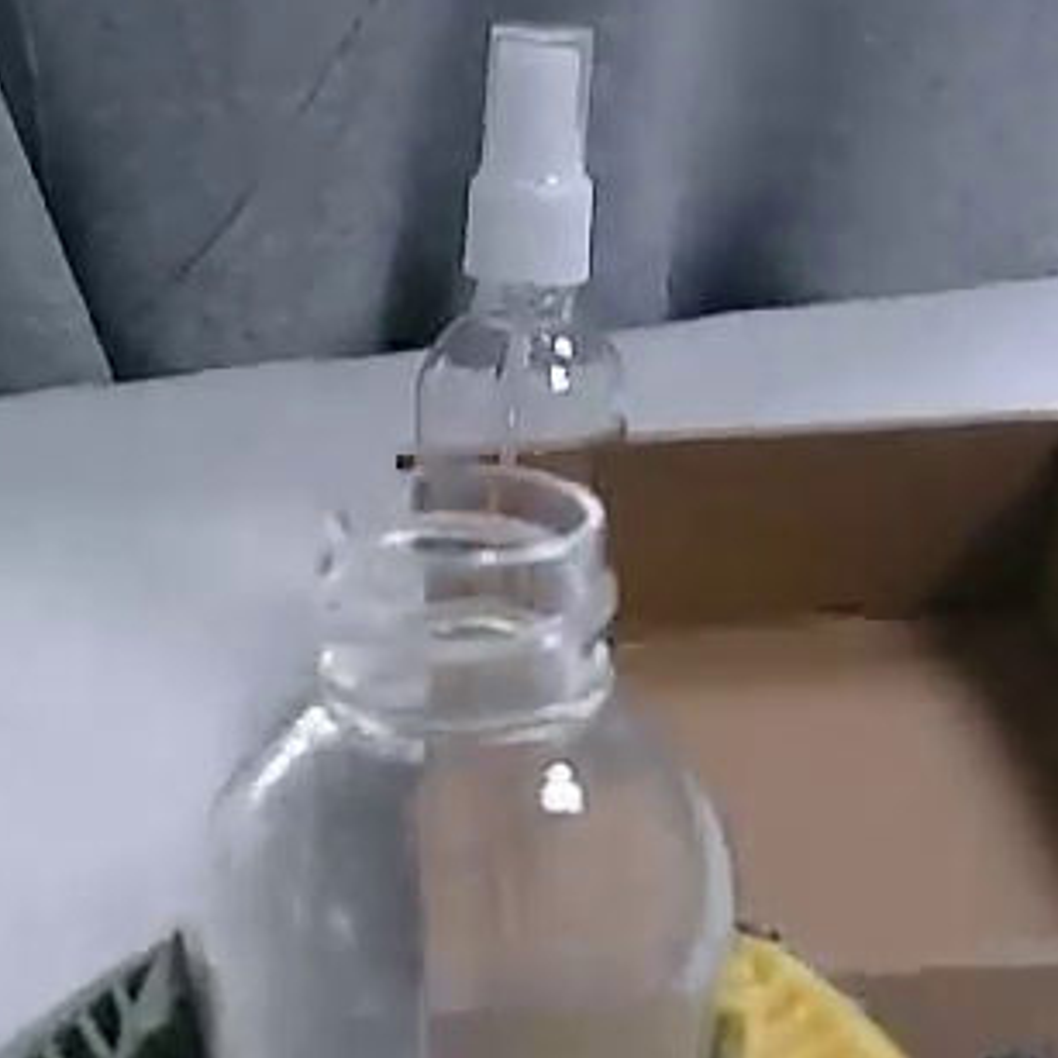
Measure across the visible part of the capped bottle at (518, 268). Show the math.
Physical size ≈ 8.6 cm
Opposite edges: (518, 25), (518, 453)
Apparent size = 453 − 25 = 428 px
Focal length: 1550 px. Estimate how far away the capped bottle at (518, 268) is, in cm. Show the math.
Depth = focal length × physical size / apparent size = 1550 × 8.6 / 428 = 31.1 cm
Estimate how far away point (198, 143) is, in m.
0.527
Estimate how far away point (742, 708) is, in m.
0.423
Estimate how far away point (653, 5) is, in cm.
50.6
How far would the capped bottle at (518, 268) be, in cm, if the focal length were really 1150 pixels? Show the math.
Depth = focal length × physical size / apparent size = 1150 × 8.6 / 428 = 23.1 cm
